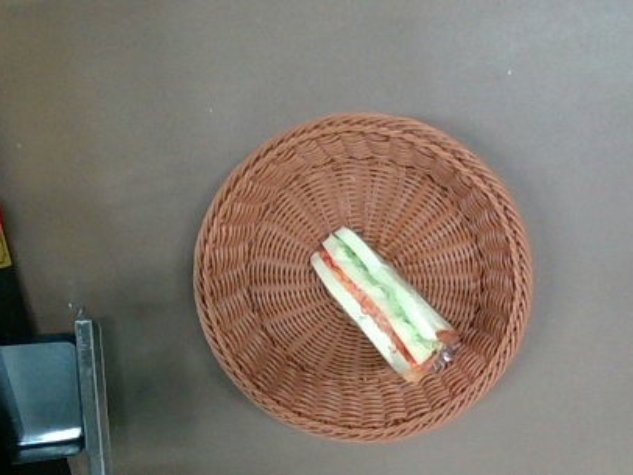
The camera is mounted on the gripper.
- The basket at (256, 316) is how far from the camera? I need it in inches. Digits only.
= 22.8
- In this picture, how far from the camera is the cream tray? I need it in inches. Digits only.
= Can't see any cream tray.
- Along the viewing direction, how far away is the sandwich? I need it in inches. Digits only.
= 19.1
